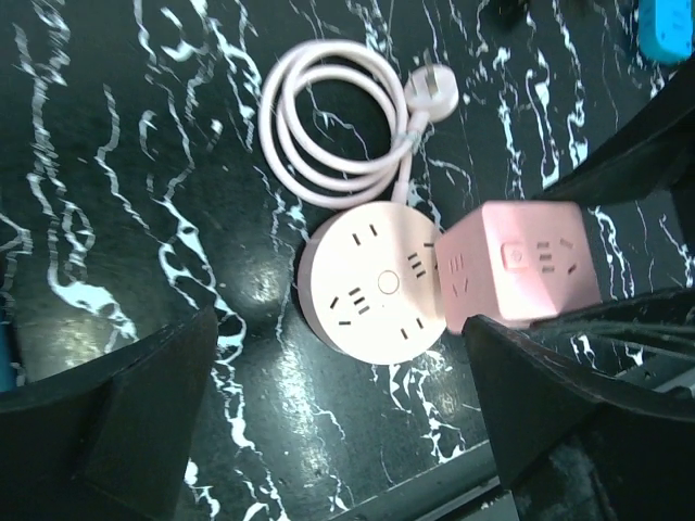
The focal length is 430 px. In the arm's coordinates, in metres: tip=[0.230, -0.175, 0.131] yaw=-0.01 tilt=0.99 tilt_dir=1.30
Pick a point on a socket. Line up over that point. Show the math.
Socket: pixel (375, 289)
Going straight down, the gripper lands at: (272, 308)
Offset right in the image ≈ 0.056 m
Offset up in the image ≈ 0.013 m
Image right, in the arm's axes = (cos(yaw), sin(yaw)) = (cos(-0.01), sin(-0.01)) = (1.000, -0.010)
Image up, in the arm's axes = (-sin(yaw), cos(yaw)) = (0.010, 1.000)
Move = offset right × image right + offset up × image up = 0.056 × (1.000, -0.010) + 0.013 × (0.010, 1.000) = (0.056, 0.012) m
New position = tip + move = (0.230, -0.175) + (0.056, 0.012) = (0.286, -0.163) m
Length of the move = √(0.056² + 0.012²) = 0.057 m
Lined up before the move (within 0.02 m)? 0.057 ≥ 0.02, so no
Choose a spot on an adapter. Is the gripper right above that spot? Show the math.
Adapter: pixel (521, 261)
Going straight down, the gripper lands at: (272, 308)
Offset right in the image ≈ 0.100 m
Offset up in the image ≈ 0.026 m
Image right, in the arm's axes = (cos(yaw), sin(yaw)) = (cos(-0.01), sin(-0.01)) = (1.000, -0.010)
Image up, in the arm's axes = (-sin(yaw), cos(yaw)) = (0.010, 1.000)
Move = offset right × image right + offset up × image up = 0.100 × (1.000, -0.010) + 0.026 × (0.010, 1.000) = (0.100, 0.025) m
New position = tip + move = (0.230, -0.175) + (0.100, 0.025) = (0.330, -0.150) m
Length of the move = √(0.100² + 0.025²) = 0.103 m
Lined up (within 0.02 m)? 0.103 ≥ 0.02, so no
